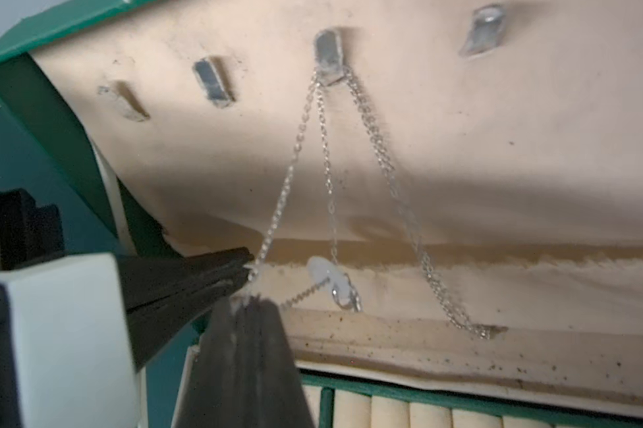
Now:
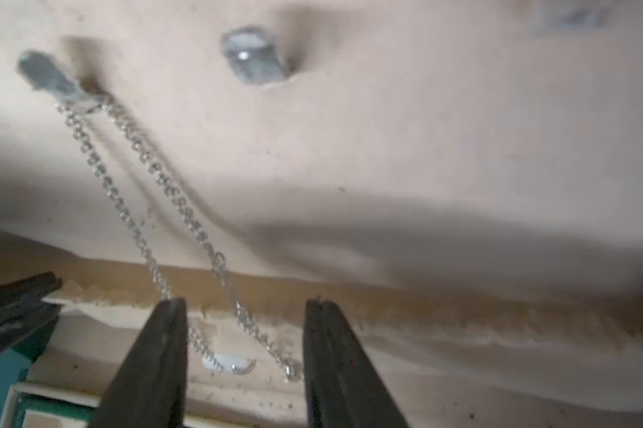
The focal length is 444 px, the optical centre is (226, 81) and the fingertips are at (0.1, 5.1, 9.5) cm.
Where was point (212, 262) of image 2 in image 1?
[398, 219]
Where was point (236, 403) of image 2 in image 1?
[396, 359]
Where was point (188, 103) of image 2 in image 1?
[408, 75]
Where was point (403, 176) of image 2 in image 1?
[563, 127]
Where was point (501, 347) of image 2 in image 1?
out of view
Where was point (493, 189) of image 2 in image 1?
[633, 135]
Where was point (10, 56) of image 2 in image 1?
[298, 42]
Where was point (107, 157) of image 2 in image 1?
[330, 123]
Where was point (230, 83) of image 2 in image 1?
[445, 57]
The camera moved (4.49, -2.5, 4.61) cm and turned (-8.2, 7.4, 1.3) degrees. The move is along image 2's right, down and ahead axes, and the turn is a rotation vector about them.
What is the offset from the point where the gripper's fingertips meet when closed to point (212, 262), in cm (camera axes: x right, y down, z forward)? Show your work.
Same point in image 1: (398, 219)
Lens distortion: small
Without the rotation = (398, 219) rotated by (8.2, -7.4, -1.3) degrees = (333, 145)
Shift in x = 333 - 212 = 121 px
Pixels from centre = 333 - 226 = 107 px
Depth = (focal length * move right - pixels from centre * move ahead) / shift = (444 * 4.49 - 107 * 4.61) / 121 = (1993.56 - 493.27) / 121 = 1500.29 / 121 = 12.4 cm
Right of the camera: about -0.4 cm
Down from the camera: about 4.7 cm
From the fingertips = (right, down, depth) - fingertips = (-0.4, 4.7, 12.4) - (0.1, 5.1, 9.5) = (-0.5, -0.4, 2.9) cm
If I closed now, would that point be between the fingertips? no
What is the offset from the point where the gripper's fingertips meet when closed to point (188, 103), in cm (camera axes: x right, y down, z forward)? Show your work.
Same point in image 1: (408, 75)
Lens distortion: small
Without the rotation = (408, 75) rotated by (8.2, -7.4, -1.3) degrees = (345, 9)
Shift in x = 345 - 188 = 157 px
Pixels from centre = 345 - 226 = 119 px
Depth = (focal length * move right - pixels from centre * move ahead) / shift = (444 * 4.49 - 119 * 4.61) / 157 = (1993.56 - 548.59) / 157 = 1444.97 / 157 = 9.2 cm
Right of the camera = (x - centre x) * depth / focal length = (188 - 226) * 9.2 / 444 = -0.8 cm
Down from the camera = (y - centre y) * depth / focal length = (103 - 81) * 9.2 / 444 = 0.5 cm
From the fingertips = (right, down, depth) - fingertips = (-0.8, 0.5, 9.2) - (0.1, 5.1, 9.5) = (-0.9, -4.6, -0.3) cm
If I closed now, would that point be between the fingertips? no
